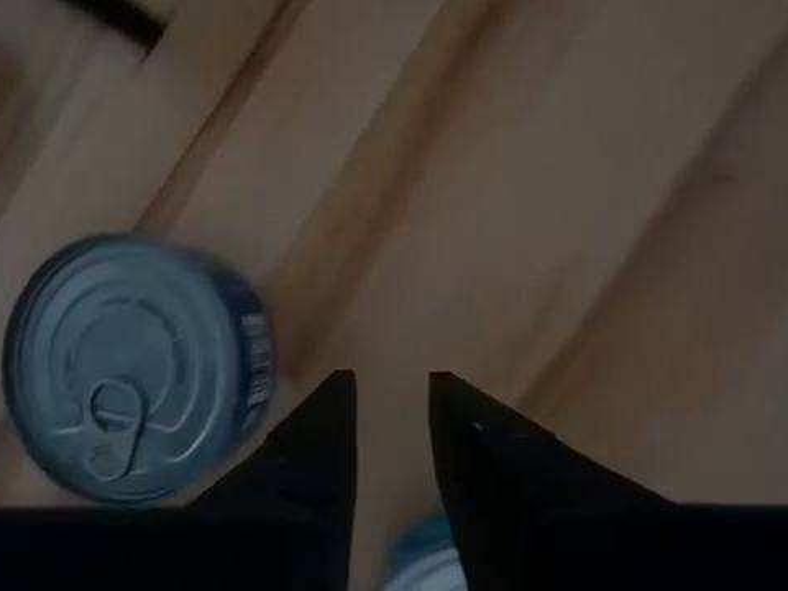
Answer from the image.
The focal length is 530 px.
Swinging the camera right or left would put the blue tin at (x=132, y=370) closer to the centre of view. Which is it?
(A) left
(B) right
A
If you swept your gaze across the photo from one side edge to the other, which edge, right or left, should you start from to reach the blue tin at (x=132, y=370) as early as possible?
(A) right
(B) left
B
